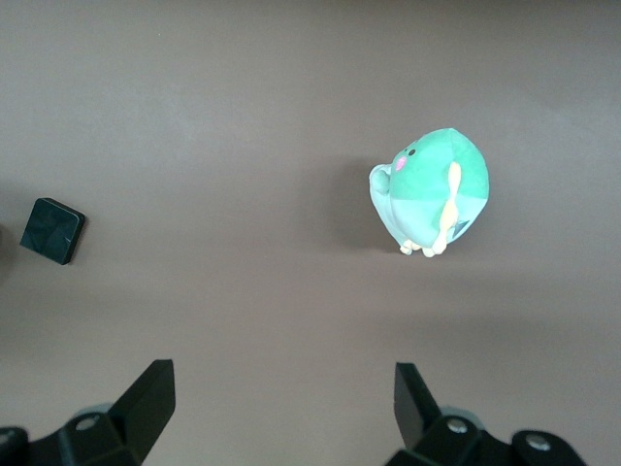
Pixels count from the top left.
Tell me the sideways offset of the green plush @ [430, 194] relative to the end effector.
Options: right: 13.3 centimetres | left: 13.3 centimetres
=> right: 13.3 centimetres
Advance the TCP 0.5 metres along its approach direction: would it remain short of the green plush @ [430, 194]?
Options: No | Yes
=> No
